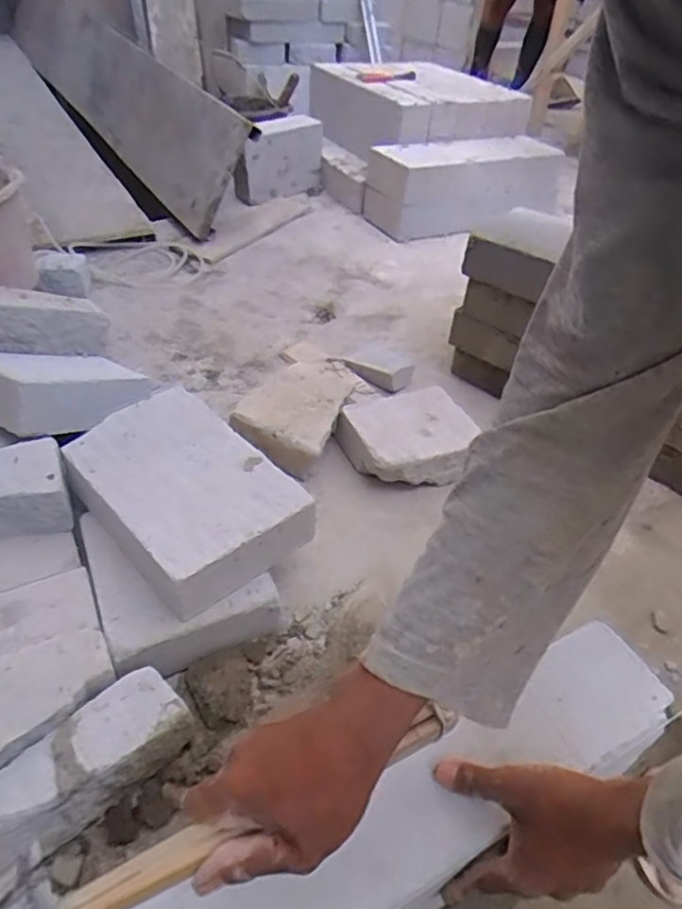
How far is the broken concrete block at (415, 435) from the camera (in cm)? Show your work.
Edge pixels: (333, 434), (479, 434)
Physical size: about 24.3 cm
Apparent size = 479 - 333 = 146 px
Focal length: about 600 px
Depth = focal length * physical size / apparent size = 600 * 24.3 / 146 = 99.9 cm
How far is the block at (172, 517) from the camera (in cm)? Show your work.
Edge pixels: (120, 410), (257, 578)
Physical size: about 28.2 cm
Apparent size = sqrt((257 - 120)^2 + (578 - 410)^2) = 217 px
Depth = focal length * physical size / apparent size = 600 * 28.2 / 217 = 78.0 cm
